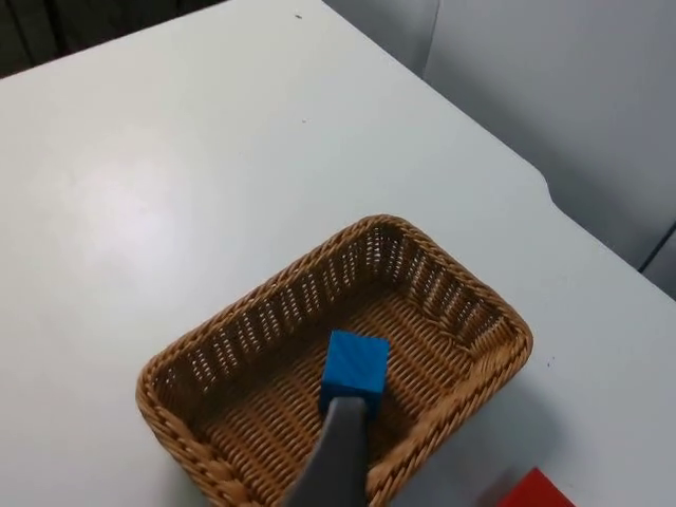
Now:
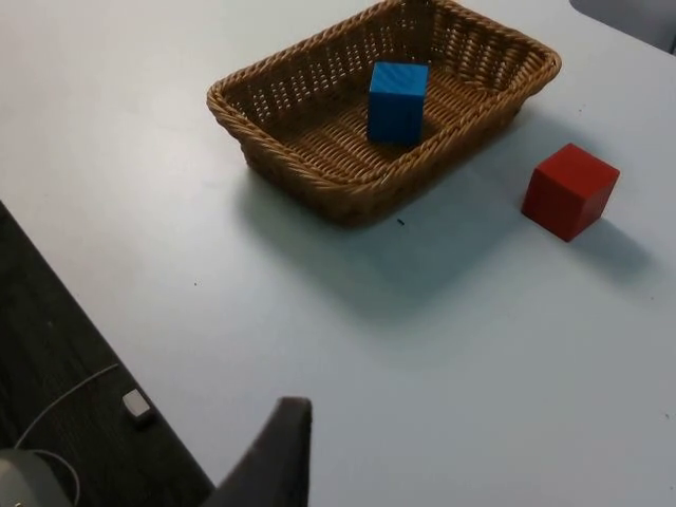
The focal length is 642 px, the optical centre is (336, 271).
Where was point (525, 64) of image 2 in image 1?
[494, 327]
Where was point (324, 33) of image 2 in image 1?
[279, 278]
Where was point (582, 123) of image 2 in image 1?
[549, 383]
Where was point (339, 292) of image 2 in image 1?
out of view
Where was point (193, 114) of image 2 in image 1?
[127, 347]
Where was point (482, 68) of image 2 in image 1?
[448, 311]
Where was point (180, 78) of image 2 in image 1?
[116, 288]
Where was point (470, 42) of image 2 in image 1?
[438, 282]
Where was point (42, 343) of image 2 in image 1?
out of view
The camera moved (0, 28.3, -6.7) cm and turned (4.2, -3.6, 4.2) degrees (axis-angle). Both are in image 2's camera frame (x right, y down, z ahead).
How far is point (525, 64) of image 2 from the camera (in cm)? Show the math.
Same point in image 1: (494, 327)
Lens distortion: small
With the camera's turn undone = (494, 327) rotated by (-4.2, 3.6, -4.2) degrees = (545, 363)
Disparity in y = 363 - 64 = 299 px
Pixels from centre = 363 - 271 = 92 px
Depth = (focal length * move down - pixels from centre * move ahead) / disparity = (642 * 28.3 - 92 * (-6.7)) / 299 = (18168.6 - (-616.4)) / 299 = 18785 / 299 = 62.8 cm
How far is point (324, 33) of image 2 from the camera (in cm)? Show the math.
Same point in image 1: (279, 278)
Lens distortion: small
With the camera's turn undone = (279, 278) rotated by (-4.2, 3.6, -4.2) degrees = (322, 328)
Disparity in y = 328 - 33 = 295 px
Pixels from centre = 328 - 271 = 57 px
Depth = (focal length * move down - pixels from centre * move ahead) / disparity = (642 * 28.3 - 57 * (-6.7)) / 295 = (18168.6 - (-381.9)) / 295 = 18550.5 / 295 = 62.9 cm
